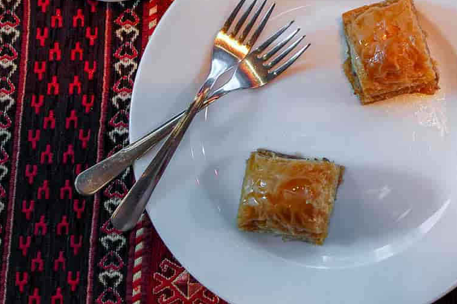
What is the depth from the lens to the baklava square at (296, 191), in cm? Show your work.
Opposite edges: (241, 187), (334, 204)
Physical span parallel to the image plane ≈ 5.9 cm
Apparent span = √((334 - 241)² + (204 - 187)²) = 95 px
Focal length ≈ 1000 px
Depth = focal length × physical span / apparent span = 1000 × 5.9 / 95 = 62.1 cm
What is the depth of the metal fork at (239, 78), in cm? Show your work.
Opposite edges: (296, 27), (111, 217)
Physical span parallel to the image plane ≈ 17.1 cm
Apparent span = √((296 - 111)² + (217 - 27)²) = 265 px
Depth = focal length × physical span / apparent span = 1000 × 17.1 / 265 = 64.5 cm
